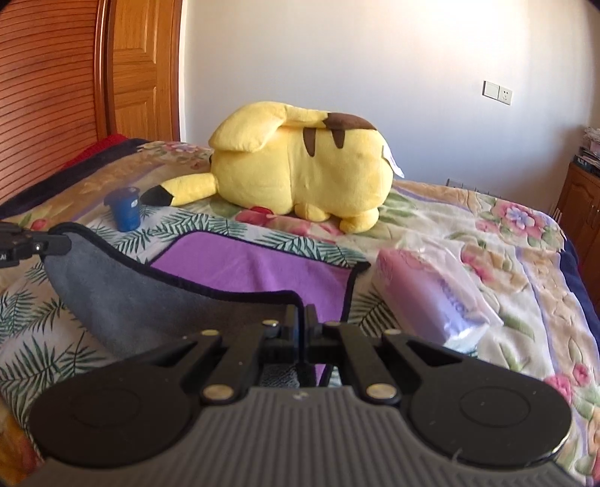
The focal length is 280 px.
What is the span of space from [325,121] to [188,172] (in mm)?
433

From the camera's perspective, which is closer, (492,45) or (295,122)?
(295,122)

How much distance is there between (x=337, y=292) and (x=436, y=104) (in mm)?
1313

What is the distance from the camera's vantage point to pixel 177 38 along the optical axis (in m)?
1.300

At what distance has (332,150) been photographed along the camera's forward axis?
49.4cm

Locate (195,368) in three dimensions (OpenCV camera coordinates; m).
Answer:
(-0.028, 0.032, 0.065)

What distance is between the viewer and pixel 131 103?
1221mm

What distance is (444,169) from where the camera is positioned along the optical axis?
4.374 ft

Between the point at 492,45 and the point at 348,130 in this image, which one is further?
the point at 492,45

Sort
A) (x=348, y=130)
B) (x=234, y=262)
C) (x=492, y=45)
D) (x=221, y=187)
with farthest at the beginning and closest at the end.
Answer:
(x=492, y=45) > (x=221, y=187) > (x=348, y=130) > (x=234, y=262)

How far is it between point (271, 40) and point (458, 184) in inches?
52.38

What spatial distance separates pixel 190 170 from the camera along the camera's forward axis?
0.730 m

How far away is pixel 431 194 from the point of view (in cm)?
69.1

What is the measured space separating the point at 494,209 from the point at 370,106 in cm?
94.0

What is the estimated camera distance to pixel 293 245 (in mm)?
440

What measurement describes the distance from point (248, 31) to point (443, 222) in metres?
1.524

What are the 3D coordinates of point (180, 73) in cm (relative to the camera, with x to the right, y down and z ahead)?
(-81.3, -116.4, 147.7)

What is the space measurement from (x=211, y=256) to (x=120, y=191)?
0.233 meters

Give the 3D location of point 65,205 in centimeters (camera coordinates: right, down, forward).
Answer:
(-56.4, -9.7, 47.8)

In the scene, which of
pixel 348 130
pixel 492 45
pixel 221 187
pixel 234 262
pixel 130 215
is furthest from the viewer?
pixel 492 45

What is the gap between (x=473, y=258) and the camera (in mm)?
481

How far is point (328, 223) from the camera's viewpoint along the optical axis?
56.1 centimetres
